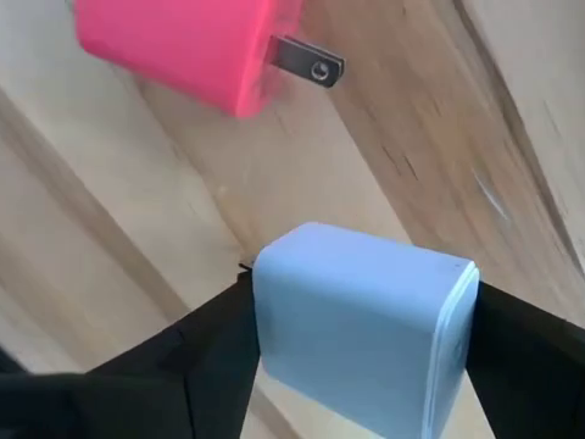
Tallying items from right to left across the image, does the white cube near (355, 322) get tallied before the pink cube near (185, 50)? yes
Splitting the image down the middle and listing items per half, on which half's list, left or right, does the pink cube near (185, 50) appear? left
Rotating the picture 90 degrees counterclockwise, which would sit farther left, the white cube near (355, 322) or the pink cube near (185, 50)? the pink cube
